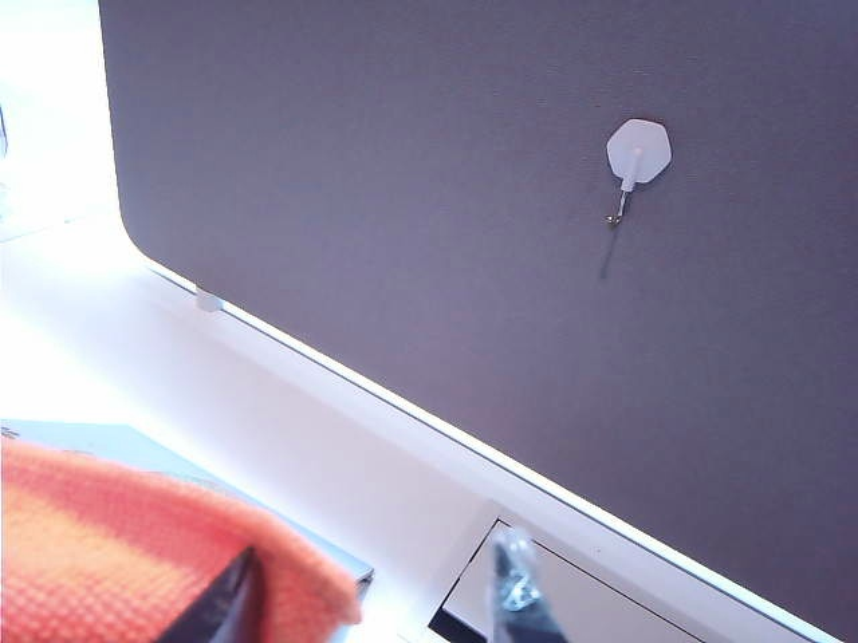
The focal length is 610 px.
Q1. Tell me whether the cloth at pixel (85, 576) is left or right of the end effector.
A1. left

